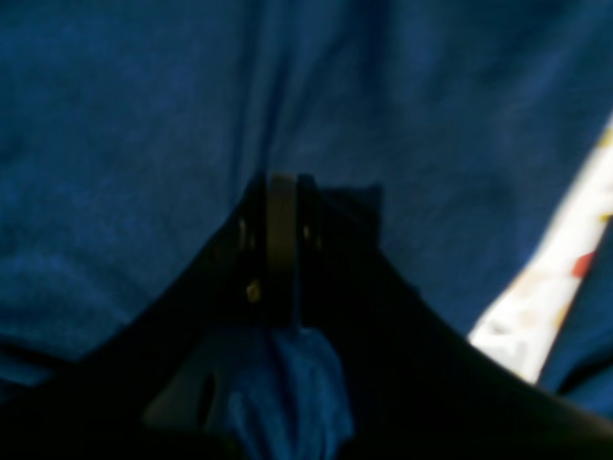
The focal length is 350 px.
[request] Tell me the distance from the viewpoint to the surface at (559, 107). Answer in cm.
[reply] 12.9 cm
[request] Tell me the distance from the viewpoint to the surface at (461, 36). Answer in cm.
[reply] 12.6 cm
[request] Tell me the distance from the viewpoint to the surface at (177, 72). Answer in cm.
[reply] 13.2 cm
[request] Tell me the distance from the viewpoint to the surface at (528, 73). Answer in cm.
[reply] 12.8 cm
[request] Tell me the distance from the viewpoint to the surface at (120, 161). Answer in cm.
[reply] 14.1 cm
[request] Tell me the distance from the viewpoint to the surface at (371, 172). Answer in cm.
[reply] 13.8 cm
